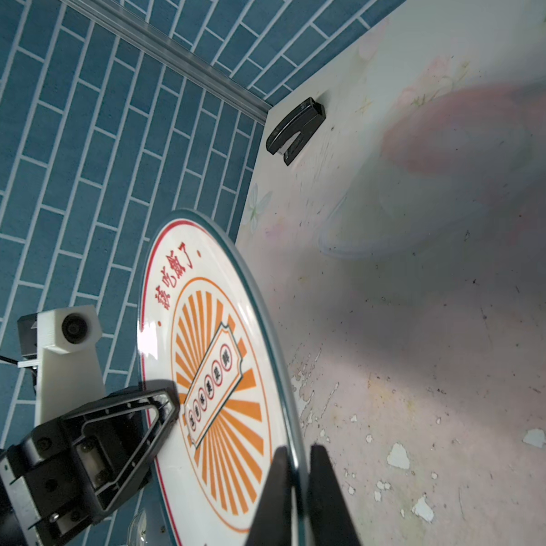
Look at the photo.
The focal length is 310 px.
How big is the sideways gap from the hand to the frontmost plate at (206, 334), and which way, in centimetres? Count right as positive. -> -4.4
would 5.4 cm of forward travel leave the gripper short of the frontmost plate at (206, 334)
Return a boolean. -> True
